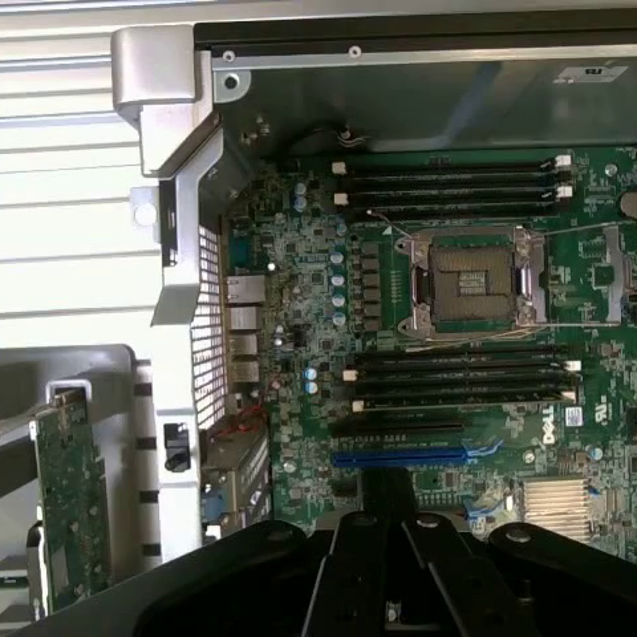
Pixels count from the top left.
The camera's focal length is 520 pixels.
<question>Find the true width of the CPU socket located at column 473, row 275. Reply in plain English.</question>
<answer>The estimated width of the CPU socket located at column 473, row 275 is 8.5 cm.</answer>
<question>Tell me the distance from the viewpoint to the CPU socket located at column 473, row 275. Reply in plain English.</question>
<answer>The CPU socket located at column 473, row 275 lies at roughly 35.4 cm from the camera.</answer>
